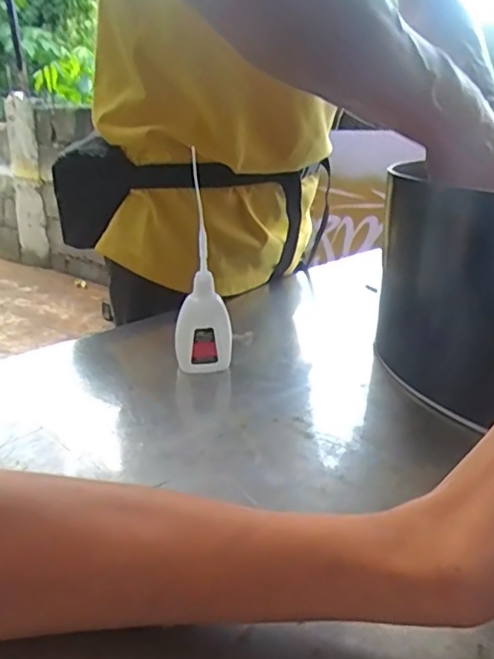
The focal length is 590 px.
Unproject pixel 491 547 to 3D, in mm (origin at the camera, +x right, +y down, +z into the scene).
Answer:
(73, 65, 178)

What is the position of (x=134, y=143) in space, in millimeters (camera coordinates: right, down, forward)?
(-111, -184, 585)

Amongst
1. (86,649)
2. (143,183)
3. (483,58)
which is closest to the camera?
(86,649)

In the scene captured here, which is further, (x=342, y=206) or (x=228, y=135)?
(x=342, y=206)

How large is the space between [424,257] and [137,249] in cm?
30.4

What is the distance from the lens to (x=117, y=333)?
1.863 ft

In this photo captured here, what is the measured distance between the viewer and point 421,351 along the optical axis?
1.618 ft

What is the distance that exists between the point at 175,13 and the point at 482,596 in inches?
19.61

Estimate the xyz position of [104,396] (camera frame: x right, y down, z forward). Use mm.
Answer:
(-106, 50, 435)

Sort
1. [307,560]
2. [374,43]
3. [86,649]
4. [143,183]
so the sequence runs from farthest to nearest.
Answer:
[143,183] → [374,43] → [86,649] → [307,560]

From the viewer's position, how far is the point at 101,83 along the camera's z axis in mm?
595

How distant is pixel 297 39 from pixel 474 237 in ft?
0.643

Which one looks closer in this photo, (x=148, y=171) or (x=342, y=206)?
(x=148, y=171)

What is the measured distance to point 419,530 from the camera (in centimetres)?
20.0

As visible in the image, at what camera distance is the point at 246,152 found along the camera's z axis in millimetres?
572

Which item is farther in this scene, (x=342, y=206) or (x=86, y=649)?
(x=342, y=206)

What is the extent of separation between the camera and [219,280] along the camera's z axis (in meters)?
0.631

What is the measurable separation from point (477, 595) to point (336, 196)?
6.265 ft

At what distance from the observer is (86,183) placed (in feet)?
2.160

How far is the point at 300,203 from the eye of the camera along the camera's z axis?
672 millimetres

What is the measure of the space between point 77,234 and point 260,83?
27.9 centimetres

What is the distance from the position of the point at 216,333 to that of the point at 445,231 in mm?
194

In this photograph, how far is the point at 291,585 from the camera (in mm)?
204
